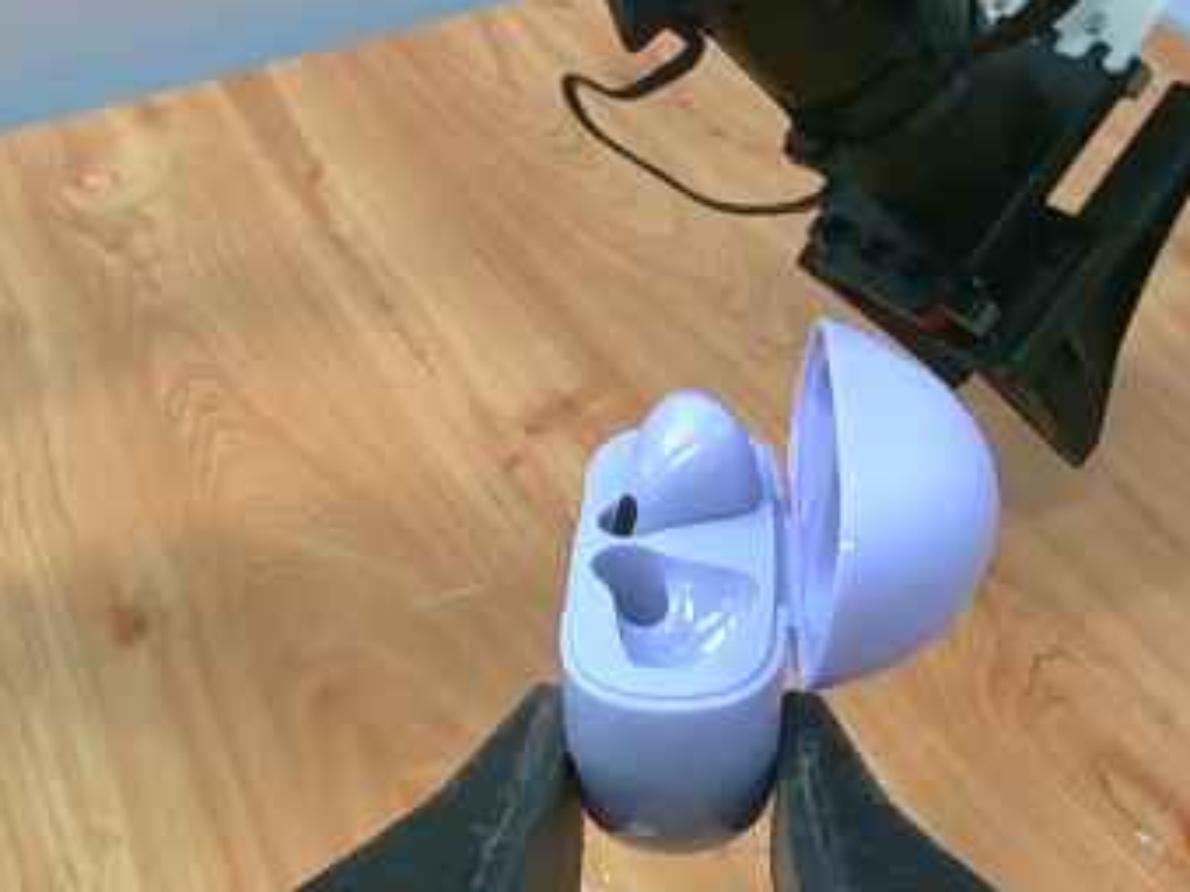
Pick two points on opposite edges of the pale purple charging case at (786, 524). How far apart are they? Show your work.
Actual size ≈ 4.7 cm
Opposite edges: (568, 743), (932, 379)
Apparent size = √((932 - 568)² + (743 - 379)²) = 515 px
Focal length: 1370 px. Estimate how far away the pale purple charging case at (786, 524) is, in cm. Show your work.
Depth = focal length · actual size / apparent size = 1370 · 4.7 / 515 = 12.5 cm
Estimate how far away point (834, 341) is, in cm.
13.2
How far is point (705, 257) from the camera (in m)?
0.59
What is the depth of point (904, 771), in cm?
41.5
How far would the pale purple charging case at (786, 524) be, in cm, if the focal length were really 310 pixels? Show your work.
Depth = focal length · actual size / apparent size = 310 · 4.7 / 515 = 2.8 cm
